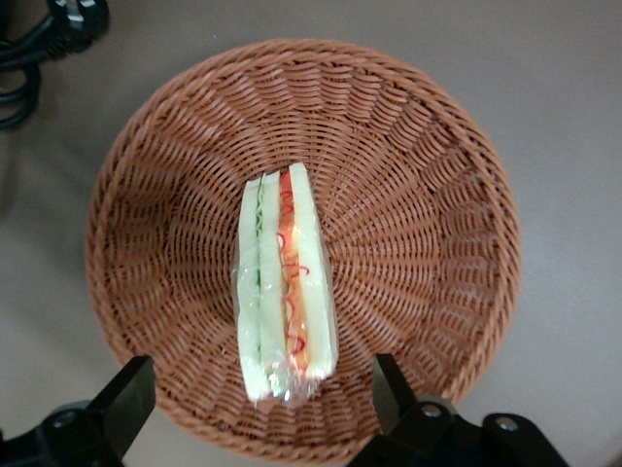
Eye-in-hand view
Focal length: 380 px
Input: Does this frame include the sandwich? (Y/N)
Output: Y.
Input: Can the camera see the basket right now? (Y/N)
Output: Y.
